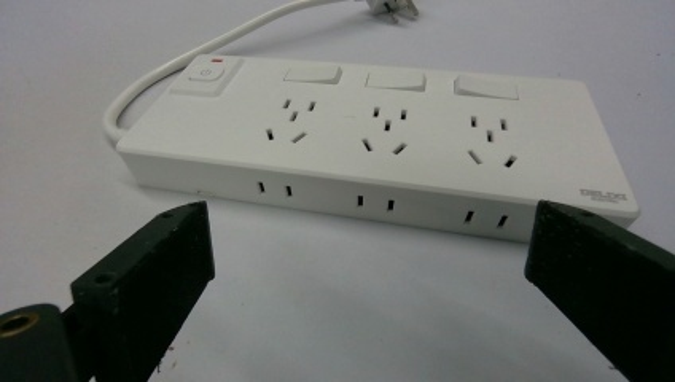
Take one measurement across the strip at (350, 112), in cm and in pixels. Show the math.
Actual size ≈ 26.4 cm
Opposite edges: (137, 81), (612, 151)
Size in pixels = √((612 - 137)² + (151 - 81)²) = 480 px
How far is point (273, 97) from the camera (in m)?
0.173
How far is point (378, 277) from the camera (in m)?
0.135
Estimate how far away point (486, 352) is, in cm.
11.5
